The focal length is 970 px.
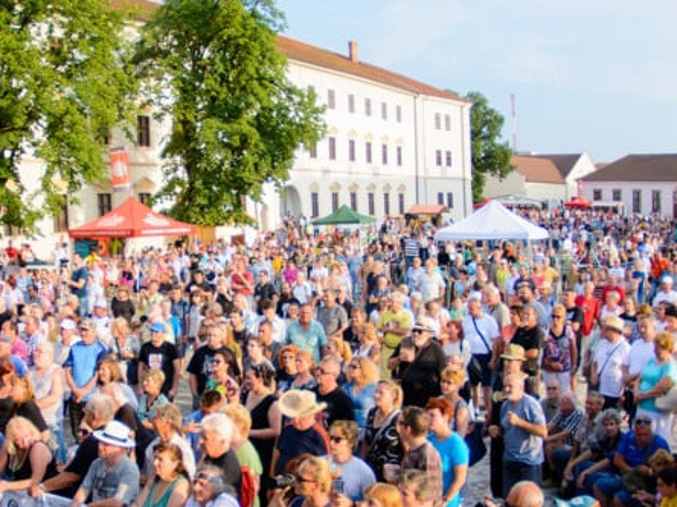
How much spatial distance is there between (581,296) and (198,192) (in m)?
26.8

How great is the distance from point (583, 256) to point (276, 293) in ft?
46.1

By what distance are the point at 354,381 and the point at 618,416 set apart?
7.32 ft

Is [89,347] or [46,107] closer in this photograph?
[89,347]

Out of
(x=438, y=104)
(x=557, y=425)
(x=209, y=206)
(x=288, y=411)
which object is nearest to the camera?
(x=288, y=411)

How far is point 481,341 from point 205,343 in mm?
3148

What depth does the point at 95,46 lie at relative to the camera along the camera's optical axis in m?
33.0

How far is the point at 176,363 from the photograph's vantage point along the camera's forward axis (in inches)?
448

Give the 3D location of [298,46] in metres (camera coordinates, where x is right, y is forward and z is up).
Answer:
(-2.68, 62.82, 13.02)

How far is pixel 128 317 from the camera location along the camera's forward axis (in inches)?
653

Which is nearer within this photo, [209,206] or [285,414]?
[285,414]

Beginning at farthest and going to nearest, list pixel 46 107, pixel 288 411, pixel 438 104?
pixel 438 104 → pixel 46 107 → pixel 288 411

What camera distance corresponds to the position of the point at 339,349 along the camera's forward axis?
10.2 meters

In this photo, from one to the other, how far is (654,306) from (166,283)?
407 inches

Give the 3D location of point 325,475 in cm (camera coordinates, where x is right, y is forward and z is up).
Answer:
(-7, 541, -125)

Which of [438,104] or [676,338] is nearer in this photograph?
[676,338]

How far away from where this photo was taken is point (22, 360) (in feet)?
33.8

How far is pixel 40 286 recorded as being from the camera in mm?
19442

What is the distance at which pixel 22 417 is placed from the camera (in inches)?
281

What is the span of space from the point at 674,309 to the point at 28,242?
2815 centimetres

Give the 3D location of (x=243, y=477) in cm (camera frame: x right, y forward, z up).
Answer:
(-63, 630, -148)

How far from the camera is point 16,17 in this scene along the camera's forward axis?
104 ft

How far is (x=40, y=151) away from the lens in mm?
31699
